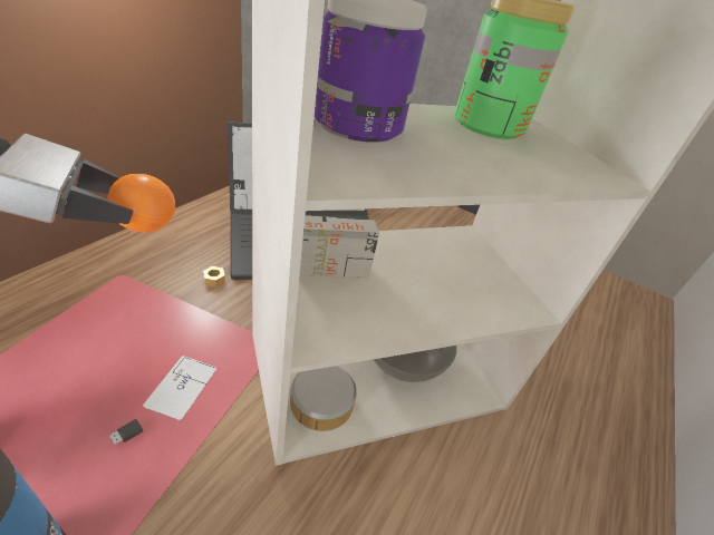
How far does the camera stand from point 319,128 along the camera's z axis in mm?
367

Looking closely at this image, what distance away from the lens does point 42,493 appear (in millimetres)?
428

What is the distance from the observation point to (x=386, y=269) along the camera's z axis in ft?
1.682

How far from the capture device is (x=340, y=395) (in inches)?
20.70

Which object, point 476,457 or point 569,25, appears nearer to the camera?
point 569,25

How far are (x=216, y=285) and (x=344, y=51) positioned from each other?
19.31 inches

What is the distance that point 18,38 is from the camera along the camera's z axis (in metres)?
0.779

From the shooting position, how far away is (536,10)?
0.351 metres

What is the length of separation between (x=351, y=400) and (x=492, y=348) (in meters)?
0.229

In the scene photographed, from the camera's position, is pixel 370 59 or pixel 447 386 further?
pixel 447 386

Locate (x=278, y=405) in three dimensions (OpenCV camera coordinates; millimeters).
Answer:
(-80, 140, 420)

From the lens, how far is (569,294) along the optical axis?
1.543 feet

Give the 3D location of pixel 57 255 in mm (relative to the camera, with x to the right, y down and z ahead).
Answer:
(-751, -29, 1034)

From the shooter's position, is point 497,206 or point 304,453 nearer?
point 304,453

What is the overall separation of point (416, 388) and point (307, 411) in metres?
0.173

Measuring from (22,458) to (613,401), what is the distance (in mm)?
790

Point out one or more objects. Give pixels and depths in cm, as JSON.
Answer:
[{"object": "plug", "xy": [126, 433], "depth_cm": 48.0}, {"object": "can", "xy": [322, 398], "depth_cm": 51.8}, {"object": "jar", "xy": [368, 67], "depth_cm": 31.7}]

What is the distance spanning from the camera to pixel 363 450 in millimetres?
520
